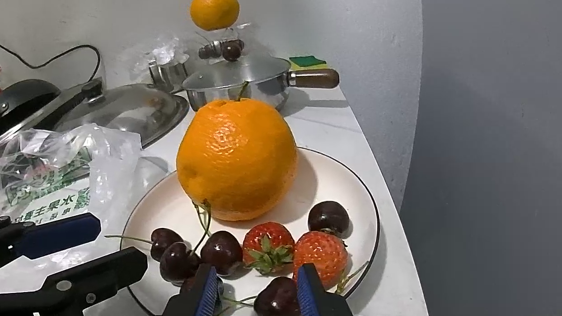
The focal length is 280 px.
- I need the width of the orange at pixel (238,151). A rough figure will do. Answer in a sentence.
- From the image, the width of the orange at pixel (238,151) is estimated at 87 mm.
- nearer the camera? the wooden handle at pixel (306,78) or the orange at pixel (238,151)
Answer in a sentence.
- Between the orange at pixel (238,151) and the wooden handle at pixel (306,78), the nearer to the camera turns out to be the orange.
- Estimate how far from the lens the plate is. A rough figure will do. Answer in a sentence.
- The plate has a depth from the camera of 232 mm.
